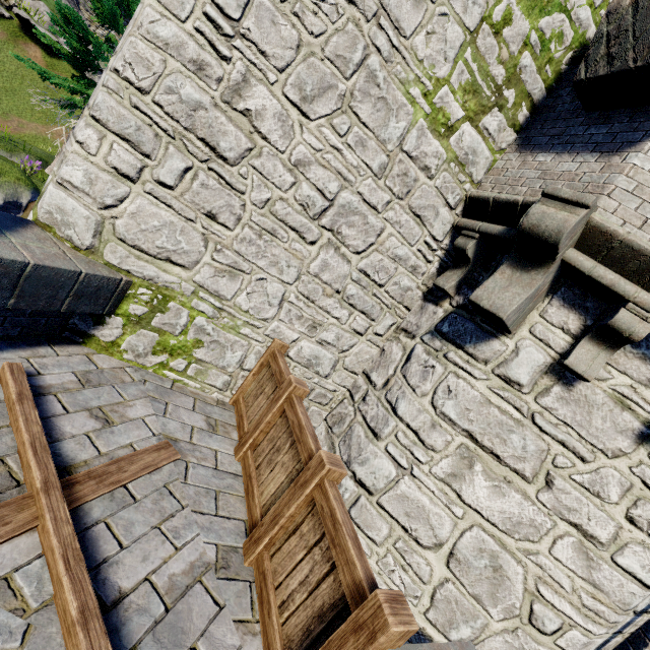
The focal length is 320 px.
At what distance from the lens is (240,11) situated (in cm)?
308

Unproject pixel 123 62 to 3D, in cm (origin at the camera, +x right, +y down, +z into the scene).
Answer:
(-192, -250, 309)

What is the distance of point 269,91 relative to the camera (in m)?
3.41

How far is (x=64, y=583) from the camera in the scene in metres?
1.93

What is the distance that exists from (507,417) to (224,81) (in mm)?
4818

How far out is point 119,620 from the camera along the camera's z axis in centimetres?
204

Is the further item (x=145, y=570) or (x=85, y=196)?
(x=85, y=196)

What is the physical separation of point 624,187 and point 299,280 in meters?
3.59

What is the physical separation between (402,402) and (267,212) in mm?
3048

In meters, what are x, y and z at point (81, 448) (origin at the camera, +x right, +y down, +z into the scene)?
(-2.10, 1.07, 2.81)

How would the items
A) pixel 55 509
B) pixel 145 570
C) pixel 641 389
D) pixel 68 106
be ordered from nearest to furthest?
1. pixel 55 509
2. pixel 145 570
3. pixel 641 389
4. pixel 68 106

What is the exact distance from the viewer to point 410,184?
14.2ft

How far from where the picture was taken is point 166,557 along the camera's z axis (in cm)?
253

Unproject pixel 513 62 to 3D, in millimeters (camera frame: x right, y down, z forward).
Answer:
(2364, -3294, 4078)

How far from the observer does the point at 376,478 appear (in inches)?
173

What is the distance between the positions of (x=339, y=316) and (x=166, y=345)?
2397 mm

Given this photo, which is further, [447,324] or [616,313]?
[447,324]

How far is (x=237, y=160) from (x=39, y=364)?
293 cm

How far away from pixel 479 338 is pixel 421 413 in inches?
48.1

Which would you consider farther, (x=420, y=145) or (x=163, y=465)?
(x=420, y=145)

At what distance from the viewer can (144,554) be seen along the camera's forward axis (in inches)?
96.3

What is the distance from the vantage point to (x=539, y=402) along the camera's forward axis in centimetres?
380

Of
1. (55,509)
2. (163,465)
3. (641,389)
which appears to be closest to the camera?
(55,509)
